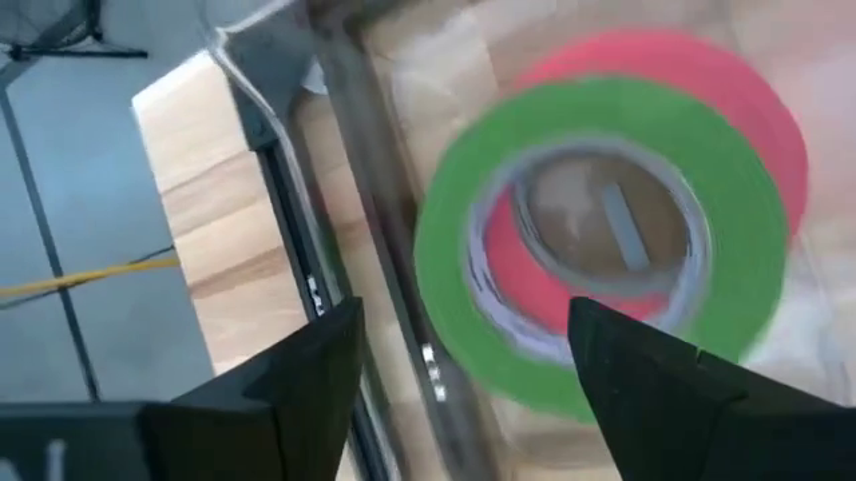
Prompt: As seen from the camera, a string stretched from the red-pink tape roll seen at [749, 94] to the gripper would run in which direction, right or left? Format: JSON
Response: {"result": "left"}

Prompt: If I pad the canvas so the green tape roll seen at [602, 227] ends up centred, which side needs the extra padding, left or right? Format: JSON
Response: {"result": "right"}

Prompt: Would moving the green tape roll seen at [602, 227] leftward in the camera view bring it horizontally closer to the red-pink tape roll seen at [749, 94]? Format: JSON
Response: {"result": "no"}

